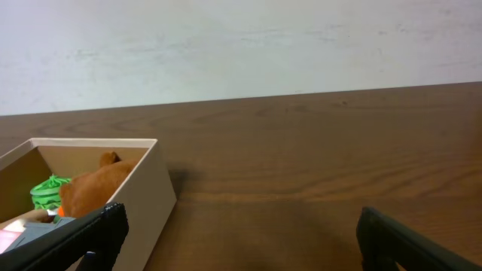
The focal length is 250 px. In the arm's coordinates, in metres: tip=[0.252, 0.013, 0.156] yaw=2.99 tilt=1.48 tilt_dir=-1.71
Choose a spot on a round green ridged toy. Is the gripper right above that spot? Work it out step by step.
Round green ridged toy: at (46, 198)
Going straight down, the gripper lands: below the picture
Error right in the picture ≈ -0.259 m
Error up in the picture ≈ 0.153 m
Picture right, in the arm's axes = (cos(yaw), sin(yaw)) = (cos(2.99), sin(2.99)) = (-0.989, 0.151)
Picture up, in the arm's axes = (-sin(yaw), cos(yaw)) = (-0.151, -0.989)
Move = error right * picture right + error up * picture up = -0.259 * (-0.989, 0.151) + 0.153 * (-0.151, -0.989) = (0.233, -0.190) m
Target = tip + move = (0.252, 0.013) + (0.233, -0.190) = (0.485, -0.177) m
Length of the move = sqrt(0.233^2 + (-0.190)^2) = 0.301 m
Lined up (within 0.02 m)? 0.301 >= 0.02, so no
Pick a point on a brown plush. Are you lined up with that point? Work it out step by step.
Brown plush: at (86, 194)
Going straight down, the gripper lands: below the picture
Error right in the picture ≈ -0.173 m
Error up in the picture ≈ 0.121 m
Picture right, in the arm's axes = (cos(yaw), sin(yaw)) = (cos(2.99), sin(2.99)) = (-0.989, 0.151)
Picture up, in the arm's axes = (-sin(yaw), cos(yaw)) = (-0.151, -0.989)
Move = error right * picture right + error up * picture up = -0.173 * (-0.989, 0.151) + 0.121 * (-0.151, -0.989) = (0.153, -0.146) m
Target = tip + move = (0.252, 0.013) + (0.153, -0.146) = (0.405, -0.133) m
Length of the move = sqrt(0.153^2 + (-0.146)^2) = 0.211 m
Lined up (within 0.02 m)? 0.211 >= 0.02, so no
